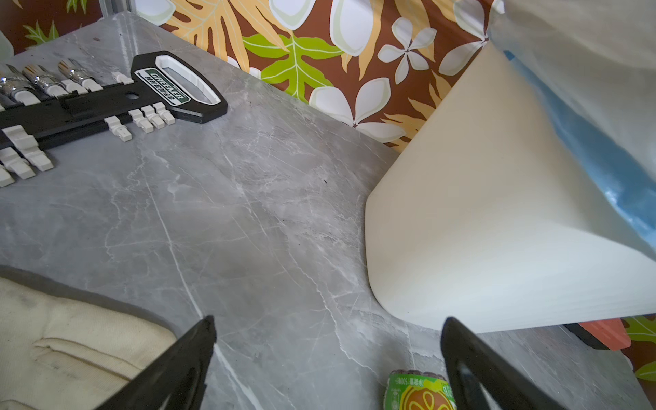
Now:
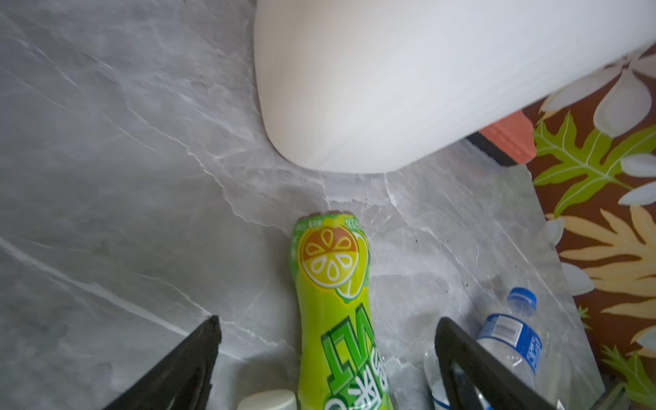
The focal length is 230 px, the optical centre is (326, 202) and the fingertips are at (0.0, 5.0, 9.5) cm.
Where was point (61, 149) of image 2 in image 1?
[252, 277]
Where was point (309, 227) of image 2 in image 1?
[411, 384]
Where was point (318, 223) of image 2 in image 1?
[419, 383]
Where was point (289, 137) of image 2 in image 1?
[393, 295]
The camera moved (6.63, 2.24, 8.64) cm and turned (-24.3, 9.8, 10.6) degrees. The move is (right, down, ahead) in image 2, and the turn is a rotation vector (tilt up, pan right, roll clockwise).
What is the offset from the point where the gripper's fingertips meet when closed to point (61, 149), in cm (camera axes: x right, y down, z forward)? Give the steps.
Match in image 1: (252, 277)
Lens distortion: small
With the camera's turn undone = (252, 277) rotated by (24.3, -9.8, -10.6) degrees = (218, 195)
Parallax in x = 218 − 61 = 157 px
Pixels from centre = 218 − 326 = -108 px
Depth = (focal length × move right − pixels from centre × move ahead) ÷ parallax = (230 × 6.63 − (-108) × 8.64) ÷ 157 = (1524.9 − (-933.12)) ÷ 157 = 2458.02 ÷ 157 = 15.7 cm
Right of the camera ≈ -18.2 cm
Down from the camera ≈ -3.4 cm
From the fingertips = (right, down, depth) − fingertips = (-18.2, -3.4, 15.7) − (0.0, 5.0, 9.5) = (-18.2, -8.4, 6.2) cm
Between the fingers? no
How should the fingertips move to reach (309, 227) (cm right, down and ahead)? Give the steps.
Match in image 1: (411, 384)
Lens distortion: small
With the camera's turn undone = (411, 384) rotated by (24.3, -9.8, -10.6) degrees = (374, 245)
Parallax in x = 374 − 309 = 65 px
Pixels from centre = 374 − 326 = 48 px
Depth = (focal length × move right − pixels from centre × move ahead) ÷ parallax = (230 × 6.63 − 48 × 8.64) ÷ 65 = (1524.9 − 414.72) ÷ 65 = 1110.18 ÷ 65 = 17.1 cm
Right of the camera = (x − centre x) × depth ÷ focal length = (309 − 326) × 17.1 ÷ 230 = -1.3 cm
Down from the camera = (y − centre y) × depth ÷ focal length = (227 − 202) × 17.1 ÷ 230 = 1.9 cm
From the fingertips = (right, down, depth) − fingertips = (-1.3, 1.9, 17.1) − (0.0, 5.0, 9.5) = (-1.3, -3.1, 7.6) cm
Between the fingers? no
